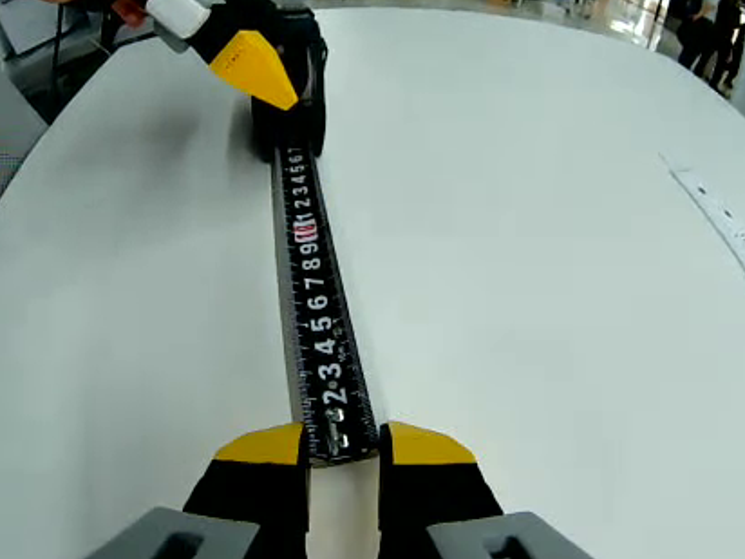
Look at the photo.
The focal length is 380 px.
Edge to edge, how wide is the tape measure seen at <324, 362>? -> 0.023 m.
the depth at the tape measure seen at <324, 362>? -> 0.125 m.
